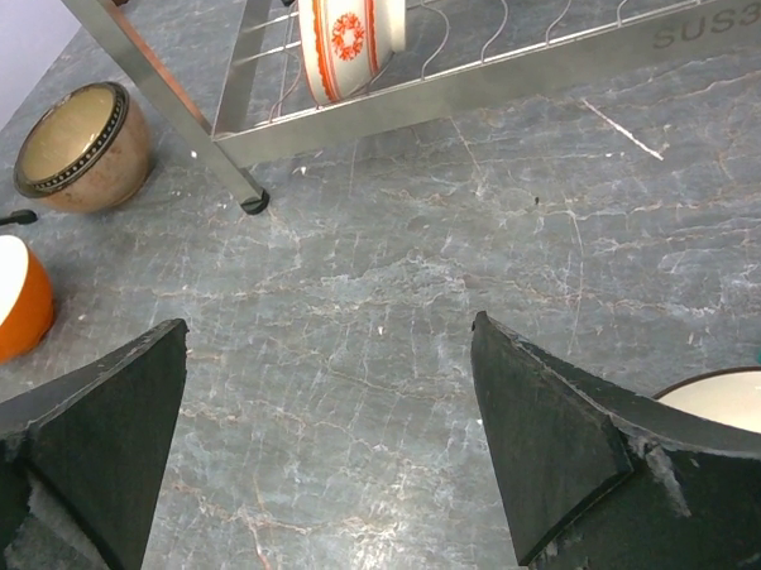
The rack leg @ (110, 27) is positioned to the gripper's left.
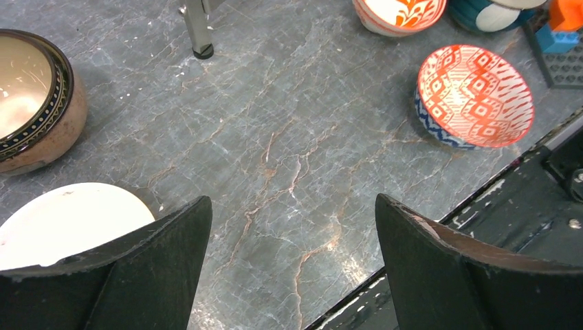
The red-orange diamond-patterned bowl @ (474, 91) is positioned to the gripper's right.
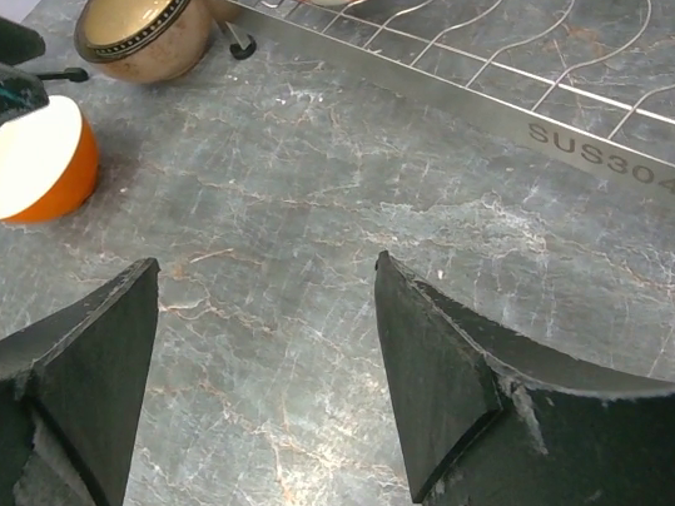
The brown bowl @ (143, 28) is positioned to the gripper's left.
